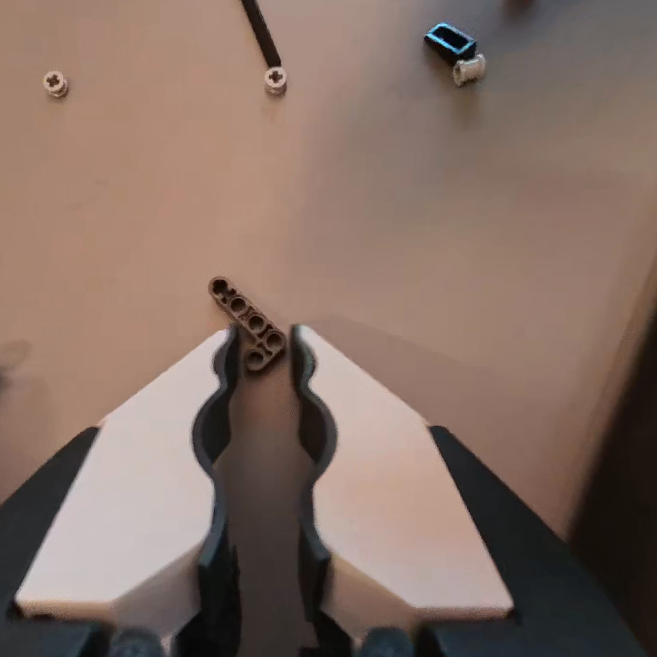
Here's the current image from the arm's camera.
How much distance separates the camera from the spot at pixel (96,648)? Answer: 5.3 cm
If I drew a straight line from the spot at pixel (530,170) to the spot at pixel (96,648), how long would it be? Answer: 17.8 cm
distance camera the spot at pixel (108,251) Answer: 15.6 cm
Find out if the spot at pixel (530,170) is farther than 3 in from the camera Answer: yes
